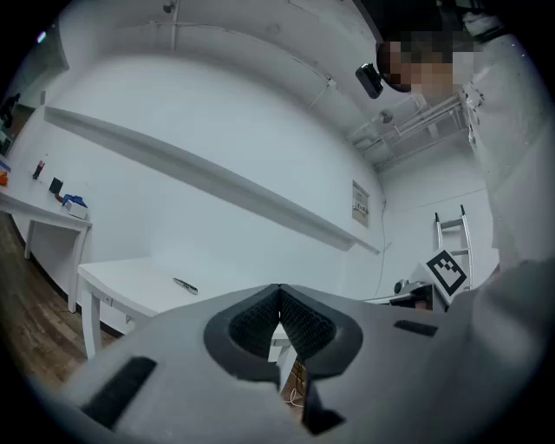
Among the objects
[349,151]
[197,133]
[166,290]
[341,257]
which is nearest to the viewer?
[166,290]

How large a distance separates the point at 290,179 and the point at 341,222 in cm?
69.6

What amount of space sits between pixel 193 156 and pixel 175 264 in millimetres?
741

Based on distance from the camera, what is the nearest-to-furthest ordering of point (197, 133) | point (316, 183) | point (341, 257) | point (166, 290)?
1. point (166, 290)
2. point (197, 133)
3. point (316, 183)
4. point (341, 257)

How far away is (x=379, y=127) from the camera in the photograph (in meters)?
1.482

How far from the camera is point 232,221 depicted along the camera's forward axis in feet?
3.133

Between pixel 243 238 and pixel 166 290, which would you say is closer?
pixel 166 290

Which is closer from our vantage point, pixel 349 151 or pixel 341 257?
pixel 341 257

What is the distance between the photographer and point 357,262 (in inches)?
61.49

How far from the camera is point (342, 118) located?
159.0 centimetres

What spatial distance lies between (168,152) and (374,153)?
2.916 metres

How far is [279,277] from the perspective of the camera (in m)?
1.041

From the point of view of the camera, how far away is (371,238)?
1581 mm

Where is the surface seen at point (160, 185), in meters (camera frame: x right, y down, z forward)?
(-0.843, -0.257, 0.742)

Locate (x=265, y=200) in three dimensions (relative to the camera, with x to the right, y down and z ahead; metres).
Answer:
(-0.103, -0.173, 1.118)

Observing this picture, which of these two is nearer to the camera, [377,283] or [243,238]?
[243,238]

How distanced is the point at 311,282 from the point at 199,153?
1.430 metres

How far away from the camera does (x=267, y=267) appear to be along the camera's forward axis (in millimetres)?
1011

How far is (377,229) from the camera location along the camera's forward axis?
1715 mm

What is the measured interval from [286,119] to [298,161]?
0.579 m

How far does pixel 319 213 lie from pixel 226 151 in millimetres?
922

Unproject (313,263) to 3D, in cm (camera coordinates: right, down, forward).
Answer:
(35.3, 42.1, 123.5)

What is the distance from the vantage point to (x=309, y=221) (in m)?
1.301
